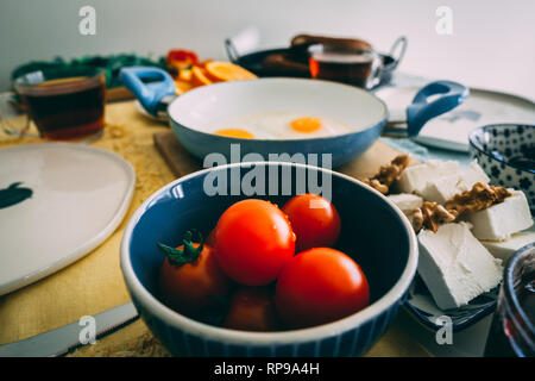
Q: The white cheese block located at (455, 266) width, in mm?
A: It measures about 51 millimetres.
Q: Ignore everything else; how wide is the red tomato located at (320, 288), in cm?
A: Around 4 centimetres, I'd say.
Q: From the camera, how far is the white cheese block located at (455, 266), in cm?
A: Around 26 centimetres.
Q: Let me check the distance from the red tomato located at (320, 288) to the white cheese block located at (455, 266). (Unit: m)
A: It comes to 0.10 metres.
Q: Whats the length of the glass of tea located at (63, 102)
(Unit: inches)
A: Somewhere around 4 inches.
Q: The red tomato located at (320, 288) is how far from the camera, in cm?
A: Depth: 21 centimetres.
